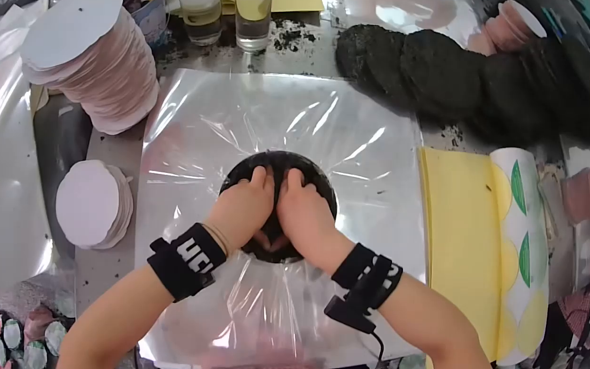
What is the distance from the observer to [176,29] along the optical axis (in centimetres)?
53.2

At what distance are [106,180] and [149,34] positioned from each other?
30.2 centimetres

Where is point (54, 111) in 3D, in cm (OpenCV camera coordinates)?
(-49.3, -15.9, 43.2)

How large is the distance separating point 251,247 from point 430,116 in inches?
17.17

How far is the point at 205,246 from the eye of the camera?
32.3cm

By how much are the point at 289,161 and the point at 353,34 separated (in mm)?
349

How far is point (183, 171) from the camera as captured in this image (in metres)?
0.43

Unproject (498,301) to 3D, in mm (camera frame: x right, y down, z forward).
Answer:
(453, 250, 484)

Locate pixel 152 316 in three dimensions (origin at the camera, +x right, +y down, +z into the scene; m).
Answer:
(-0.162, 0.150, 0.279)

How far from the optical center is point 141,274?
0.921 ft

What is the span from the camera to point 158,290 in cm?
28.4

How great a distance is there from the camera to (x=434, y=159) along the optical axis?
0.54 m

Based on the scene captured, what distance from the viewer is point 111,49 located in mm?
279

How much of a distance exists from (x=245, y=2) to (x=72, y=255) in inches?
21.36

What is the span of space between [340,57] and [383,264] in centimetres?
42.7

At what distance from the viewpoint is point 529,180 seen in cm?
51.0

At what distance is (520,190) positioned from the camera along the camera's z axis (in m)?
0.50
